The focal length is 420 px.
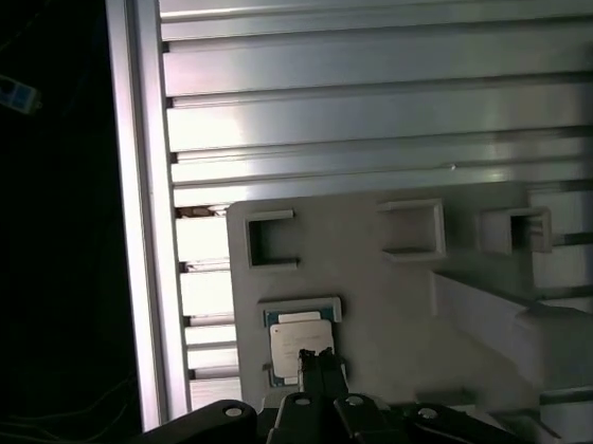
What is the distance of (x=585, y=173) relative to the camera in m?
0.306

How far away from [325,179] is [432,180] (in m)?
0.078

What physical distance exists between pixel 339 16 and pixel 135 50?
14.9cm

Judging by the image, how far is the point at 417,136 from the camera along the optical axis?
12.00 inches

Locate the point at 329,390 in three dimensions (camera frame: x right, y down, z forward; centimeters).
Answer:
(1.0, 5.3, 13.0)

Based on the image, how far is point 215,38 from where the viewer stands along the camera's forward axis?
0.991 feet

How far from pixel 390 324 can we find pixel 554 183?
159 millimetres

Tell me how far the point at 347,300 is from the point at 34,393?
1.200m

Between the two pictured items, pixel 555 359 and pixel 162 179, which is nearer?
pixel 555 359

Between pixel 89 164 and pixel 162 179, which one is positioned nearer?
pixel 162 179

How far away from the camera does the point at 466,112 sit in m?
0.304

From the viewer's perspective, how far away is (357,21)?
30.2 centimetres

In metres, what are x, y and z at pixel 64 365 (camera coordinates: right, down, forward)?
(-0.636, 0.393, 1.129)

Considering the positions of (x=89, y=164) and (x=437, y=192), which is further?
(x=89, y=164)

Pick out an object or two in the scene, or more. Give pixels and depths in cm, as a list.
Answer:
- cpu [300, 338]: 28.5 cm
- grey fixture plate [403, 297]: 30.0 cm

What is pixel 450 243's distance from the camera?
0.301 m

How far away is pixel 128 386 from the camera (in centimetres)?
113.5

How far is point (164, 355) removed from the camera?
1.003 ft
